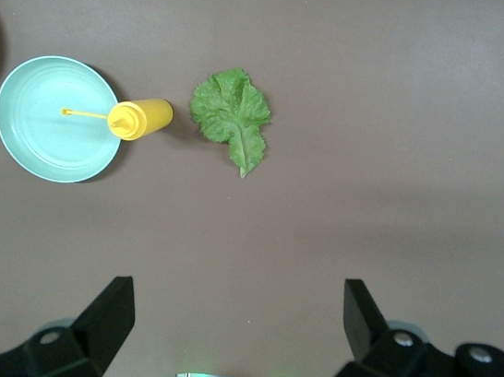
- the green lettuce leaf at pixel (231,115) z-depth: 0.562 m
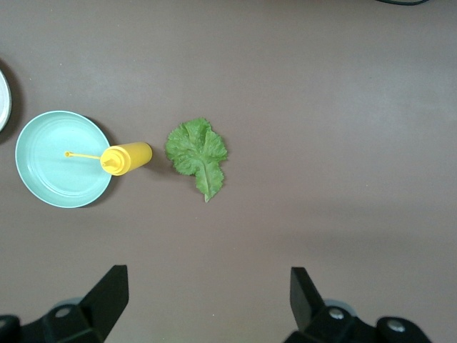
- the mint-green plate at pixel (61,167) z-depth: 0.579 m
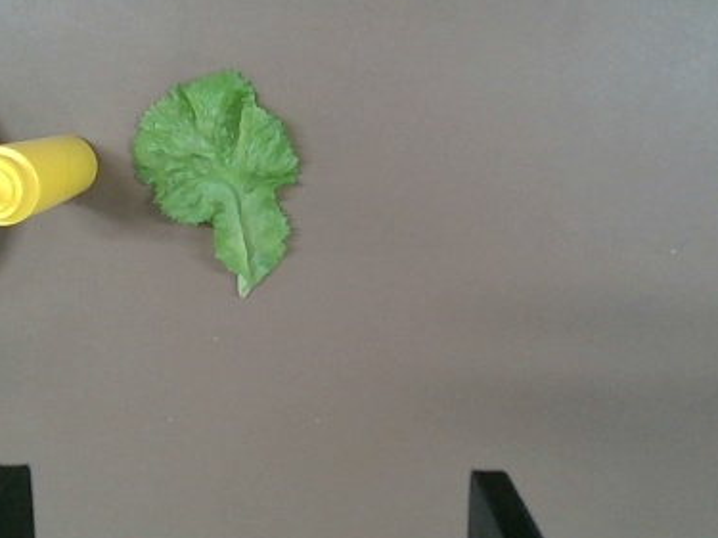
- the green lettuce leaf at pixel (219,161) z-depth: 0.562 m
